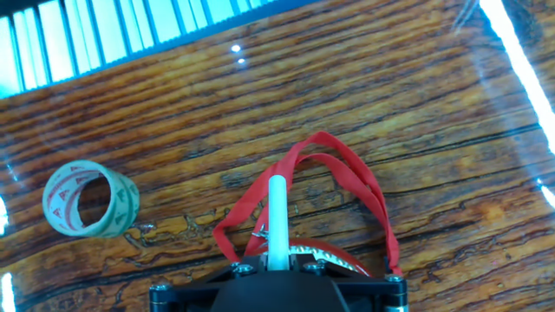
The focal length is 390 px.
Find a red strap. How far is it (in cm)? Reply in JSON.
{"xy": [355, 178], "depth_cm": 46.7}
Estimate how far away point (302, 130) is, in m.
0.50
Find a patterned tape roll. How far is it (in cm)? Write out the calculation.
Position in the image: (78, 172)
Edges: (89, 235), (92, 162)
Apparent span = √((92 − 89)² + (235 − 162)²) = 73 px
True span ≈ 8.4 cm
Depth = focal length × true span ÷ apparent span = 390 × 8.4 ÷ 73 = 44.9 cm
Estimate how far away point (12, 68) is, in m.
0.56
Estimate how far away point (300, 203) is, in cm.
48.3
